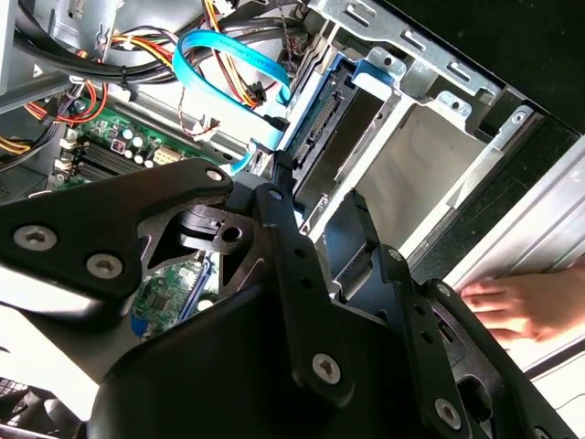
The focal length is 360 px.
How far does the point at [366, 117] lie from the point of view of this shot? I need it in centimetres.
16.1 centimetres
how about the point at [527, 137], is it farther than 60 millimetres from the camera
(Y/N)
Y
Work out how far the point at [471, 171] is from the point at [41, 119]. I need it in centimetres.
28.3 centimetres
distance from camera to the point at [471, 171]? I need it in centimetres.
15.9 centimetres
